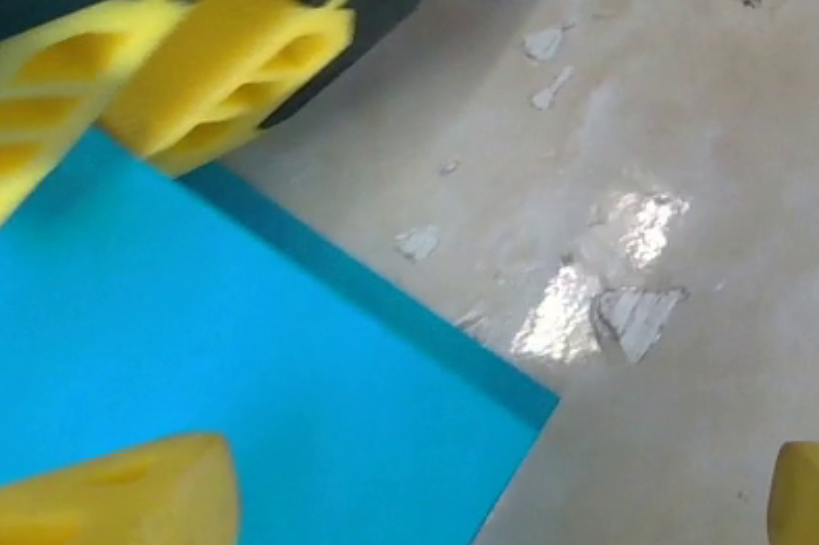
**From fingertips to the paper at (159,342), what's the distance? Report lengths in mm.**
approx. 59 mm

